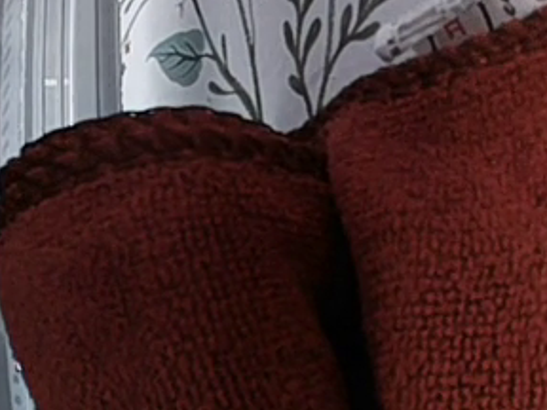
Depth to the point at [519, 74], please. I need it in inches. Roughly 2.5 inches
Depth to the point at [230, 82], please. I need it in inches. Roughly 5.6 inches
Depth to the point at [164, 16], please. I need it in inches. Roughly 6.8 inches
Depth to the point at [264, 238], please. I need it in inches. Roughly 3.0 inches
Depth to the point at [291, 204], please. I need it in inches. Roughly 3.1 inches
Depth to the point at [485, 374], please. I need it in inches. Roughly 2.4 inches
